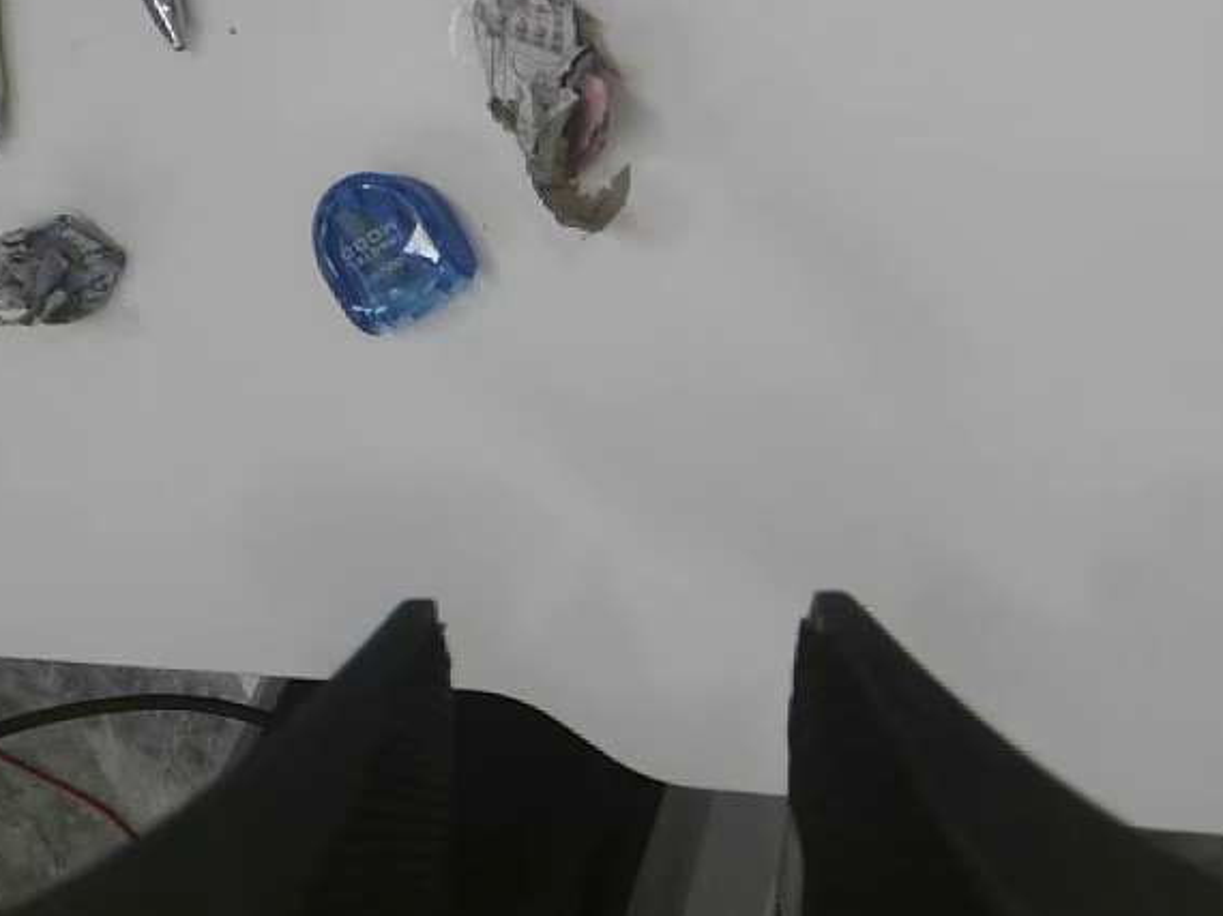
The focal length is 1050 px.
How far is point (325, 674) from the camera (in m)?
0.319
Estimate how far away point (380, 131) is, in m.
0.289
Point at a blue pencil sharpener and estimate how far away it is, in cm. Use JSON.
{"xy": [393, 252], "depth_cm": 27.5}
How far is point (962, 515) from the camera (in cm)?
27.5
